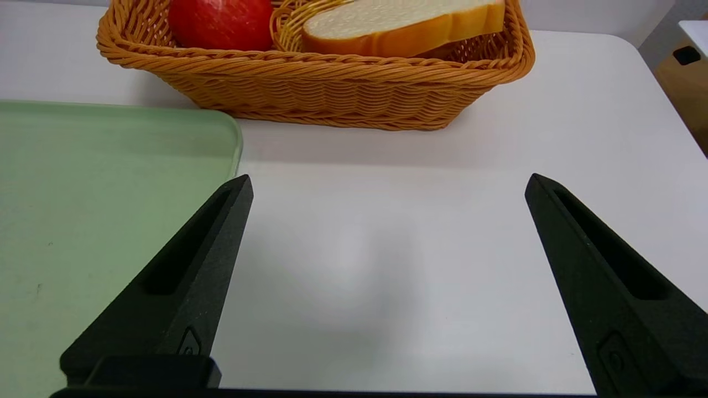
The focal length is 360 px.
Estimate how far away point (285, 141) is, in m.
0.31
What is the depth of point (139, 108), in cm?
30.7
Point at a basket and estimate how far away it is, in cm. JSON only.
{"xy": [281, 84], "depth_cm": 25.8}
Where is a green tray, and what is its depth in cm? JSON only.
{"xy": [114, 169], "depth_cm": 28.1}
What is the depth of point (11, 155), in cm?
28.4
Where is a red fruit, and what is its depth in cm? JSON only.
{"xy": [212, 24], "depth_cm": 26.2}
